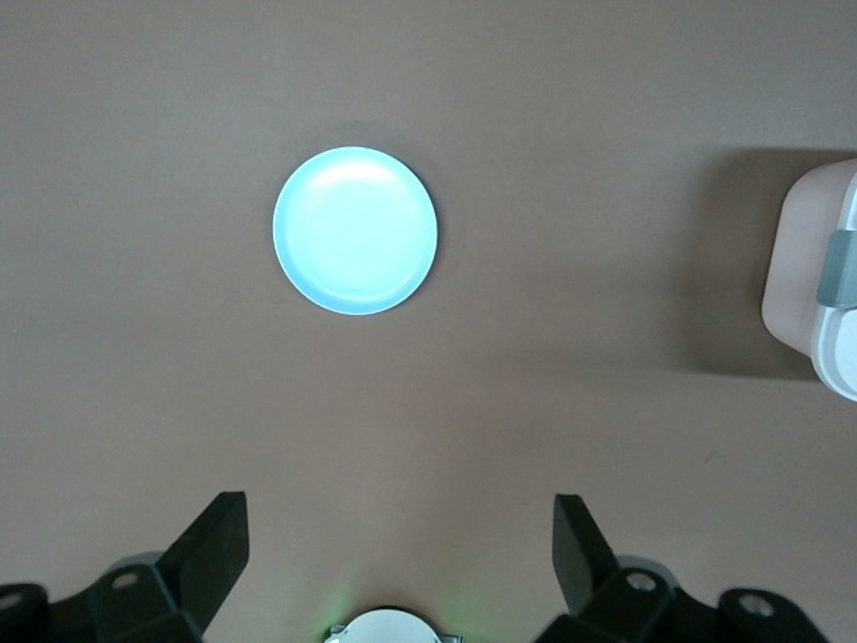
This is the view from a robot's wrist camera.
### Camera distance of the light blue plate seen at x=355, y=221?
0.586 meters

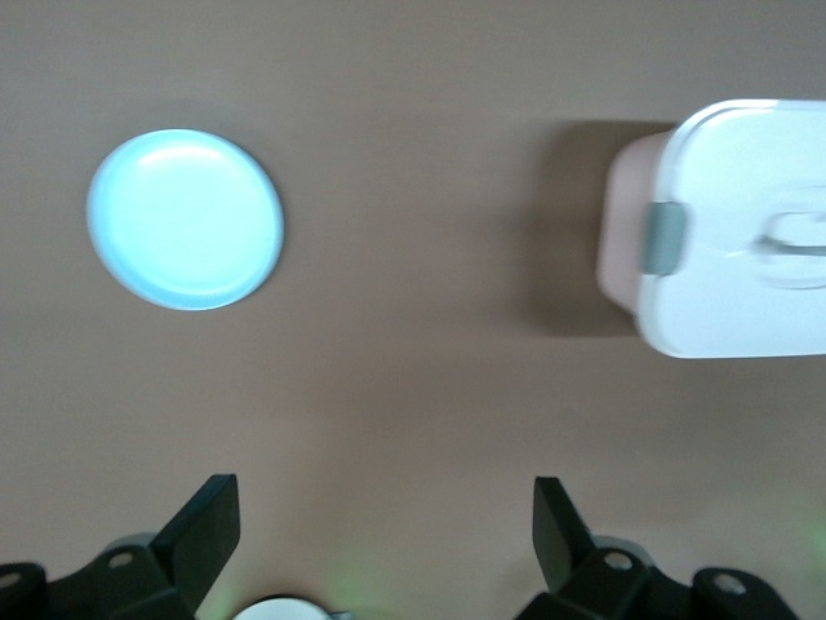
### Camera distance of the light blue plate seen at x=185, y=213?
0.521 meters

